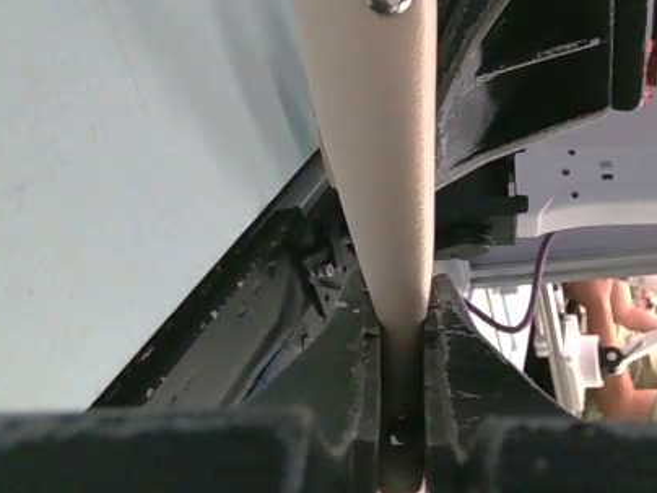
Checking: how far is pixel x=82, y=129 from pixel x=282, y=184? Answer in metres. 0.185 metres
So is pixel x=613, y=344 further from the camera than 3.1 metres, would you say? No
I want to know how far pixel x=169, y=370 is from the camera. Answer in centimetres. 38.3 centimetres
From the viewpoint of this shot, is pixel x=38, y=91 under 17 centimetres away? No
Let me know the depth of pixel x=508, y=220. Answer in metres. 0.494 metres
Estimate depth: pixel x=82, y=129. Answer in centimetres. 34.3 centimetres
